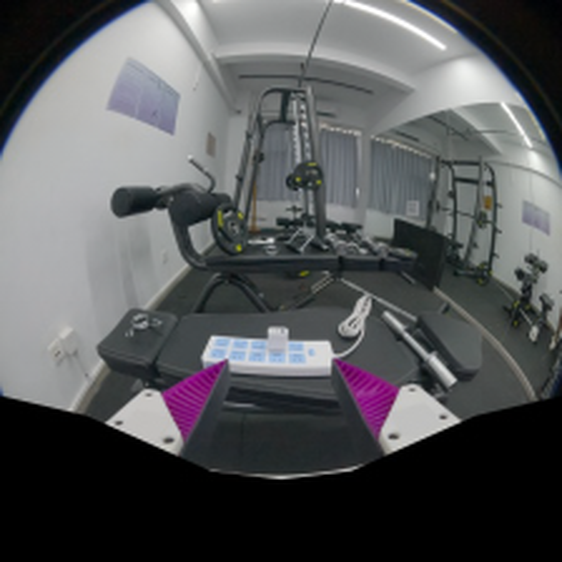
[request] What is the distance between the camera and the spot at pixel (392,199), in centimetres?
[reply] About 452.1 centimetres from the camera.
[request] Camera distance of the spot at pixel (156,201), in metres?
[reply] The depth is 0.956 metres.
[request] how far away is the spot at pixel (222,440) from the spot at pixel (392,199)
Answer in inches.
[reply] About 215.0 inches apart.
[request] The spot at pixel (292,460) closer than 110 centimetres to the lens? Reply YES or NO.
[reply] YES
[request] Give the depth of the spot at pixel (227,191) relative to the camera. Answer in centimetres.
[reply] The camera is 381.7 centimetres from the spot at pixel (227,191).
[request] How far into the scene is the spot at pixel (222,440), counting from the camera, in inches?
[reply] The spot at pixel (222,440) sits about 27.3 inches away.
